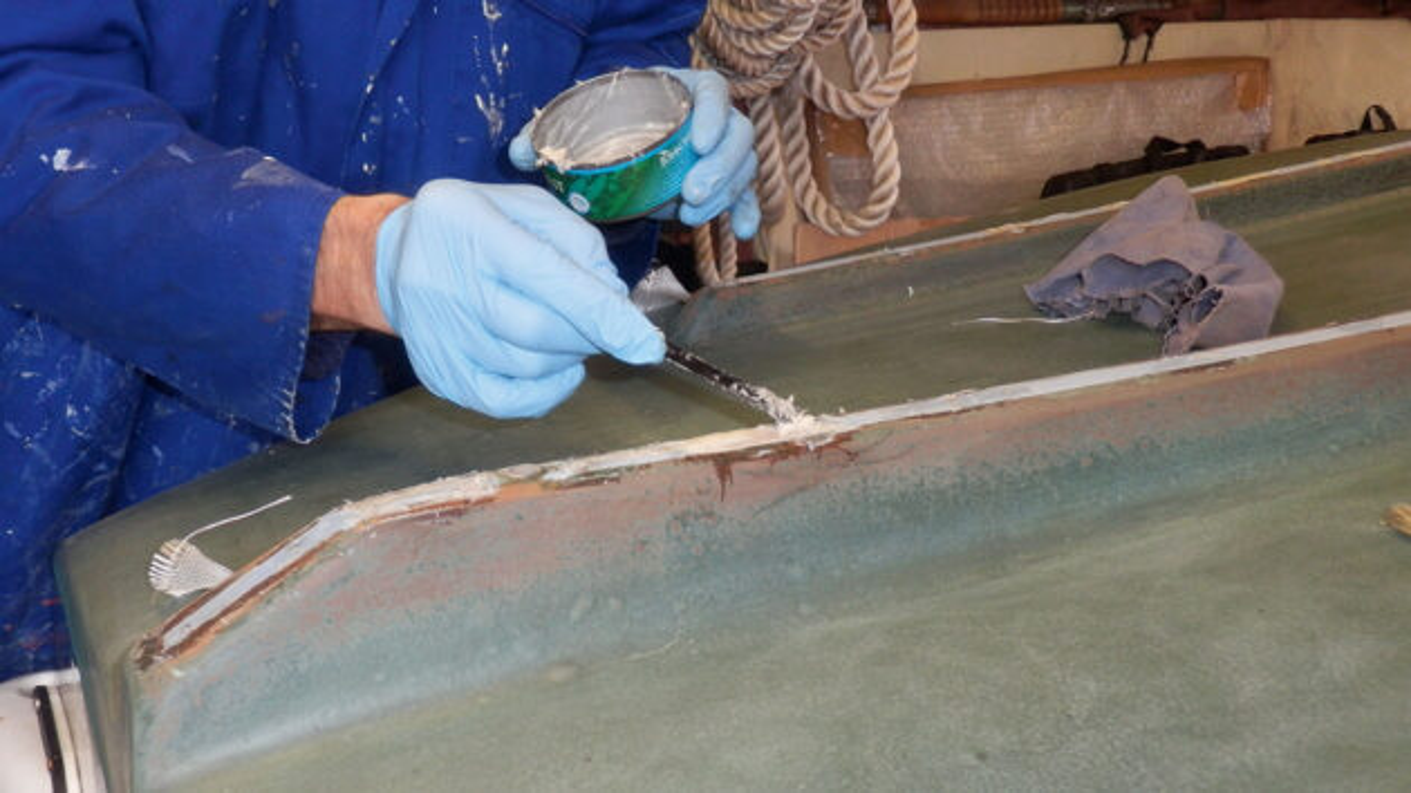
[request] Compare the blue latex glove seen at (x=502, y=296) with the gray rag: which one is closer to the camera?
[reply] Between the blue latex glove seen at (x=502, y=296) and the gray rag, the one more in the foreground is the blue latex glove.
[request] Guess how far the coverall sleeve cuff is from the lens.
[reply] Measured from the camera, the coverall sleeve cuff is 918 millimeters away.
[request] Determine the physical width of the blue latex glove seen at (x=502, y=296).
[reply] A grasp on the blue latex glove seen at (x=502, y=296) requires a jaw opening of about 106 millimeters.
